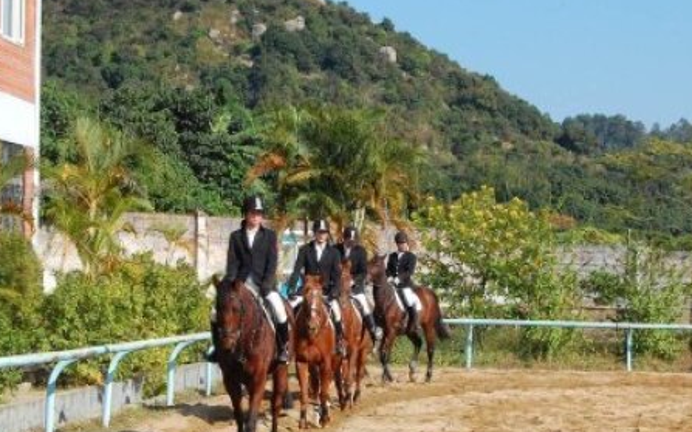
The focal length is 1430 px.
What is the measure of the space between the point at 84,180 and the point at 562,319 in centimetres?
1184

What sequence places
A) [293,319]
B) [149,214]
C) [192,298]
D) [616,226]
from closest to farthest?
[293,319] → [192,298] → [149,214] → [616,226]

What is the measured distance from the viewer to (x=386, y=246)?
125 feet

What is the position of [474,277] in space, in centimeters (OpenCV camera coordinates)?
(297, 143, 3294)

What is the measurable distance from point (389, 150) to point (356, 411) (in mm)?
15035

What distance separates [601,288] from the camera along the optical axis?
3295 cm

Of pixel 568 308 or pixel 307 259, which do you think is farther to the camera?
pixel 568 308

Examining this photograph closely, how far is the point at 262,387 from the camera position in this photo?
15156 millimetres

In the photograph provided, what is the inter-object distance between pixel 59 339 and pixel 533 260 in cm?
1555

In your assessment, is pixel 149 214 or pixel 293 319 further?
pixel 149 214

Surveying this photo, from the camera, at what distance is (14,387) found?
17.5 meters

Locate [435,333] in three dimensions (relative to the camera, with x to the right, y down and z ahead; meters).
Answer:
(1.70, 2.23, 26.99)

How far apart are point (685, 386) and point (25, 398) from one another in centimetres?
1379

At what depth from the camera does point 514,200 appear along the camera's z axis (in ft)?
108

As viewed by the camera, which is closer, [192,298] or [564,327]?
[192,298]

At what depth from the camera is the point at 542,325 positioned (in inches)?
1231

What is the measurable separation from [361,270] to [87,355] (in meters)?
5.98

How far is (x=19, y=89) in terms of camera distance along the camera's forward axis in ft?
93.0

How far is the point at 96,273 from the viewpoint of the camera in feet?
79.9

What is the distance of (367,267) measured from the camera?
2200 centimetres

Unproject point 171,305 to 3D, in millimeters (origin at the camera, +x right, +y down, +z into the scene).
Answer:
(-2733, 1404, 22360)

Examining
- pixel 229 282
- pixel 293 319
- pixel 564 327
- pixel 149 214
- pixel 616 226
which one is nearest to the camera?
pixel 229 282

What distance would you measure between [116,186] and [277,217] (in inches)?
364
